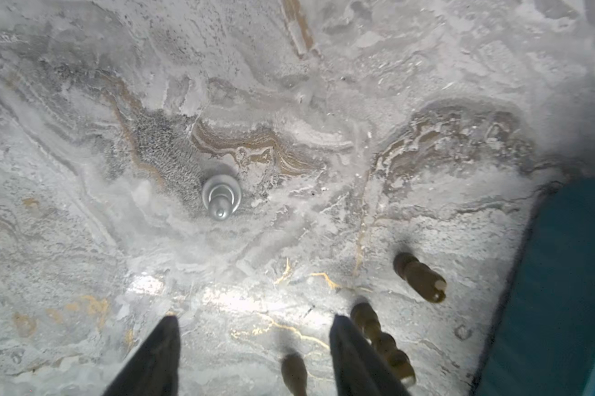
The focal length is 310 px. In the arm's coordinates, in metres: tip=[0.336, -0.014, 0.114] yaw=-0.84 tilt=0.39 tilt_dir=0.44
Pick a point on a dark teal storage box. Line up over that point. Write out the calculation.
Dark teal storage box: at (589, 379)
Going straight down, the gripper lands at: (239, 228)
Gap right in the image ≈ 0.176 m
Gap up in the image ≈ -0.061 m
Image right, in the arm's axes = (cos(yaw), sin(yaw)) = (cos(-0.84), sin(-0.84)) = (0.667, -0.745)
Image up, in the arm's axes = (-sin(yaw), cos(yaw)) = (0.745, 0.667)
Move = gap right × image right + gap up × image up = 0.176 × (0.667, -0.745) + (-0.061) × (0.745, 0.667) = (0.072, -0.172) m
Target = tip + move = (0.336, -0.014) + (0.072, -0.172) = (0.408, -0.186) m
Distance to move = √(0.072² + (-0.172)²) = 0.186 m
Already lined up (within 0.02 m)? 0.186 ≥ 0.02, so no
